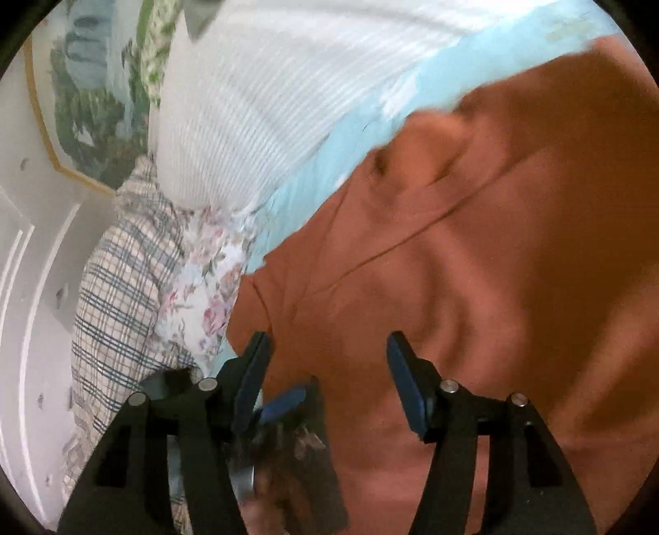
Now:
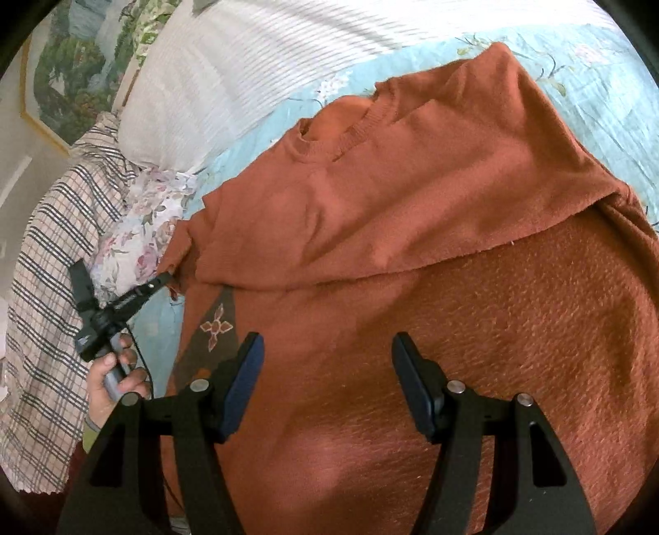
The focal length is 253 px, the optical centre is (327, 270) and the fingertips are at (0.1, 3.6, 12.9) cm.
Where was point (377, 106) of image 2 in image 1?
[480, 134]
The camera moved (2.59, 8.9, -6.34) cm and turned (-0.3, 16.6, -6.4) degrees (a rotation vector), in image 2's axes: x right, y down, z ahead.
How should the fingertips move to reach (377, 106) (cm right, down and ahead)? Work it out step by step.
In image 1: (480, 134)
Lens distortion: too large to triangulate
Depth by eye ≈ 24.5 cm
Right of the camera ≈ 5.9 cm
Down from the camera ≈ -19.0 cm
Offset = (right, down, depth) − fingertips = (5.9, -19.0, 24.5) − (0.1, 3.6, 12.9) = (5.8, -22.6, 11.6) cm
Between the fingers? no
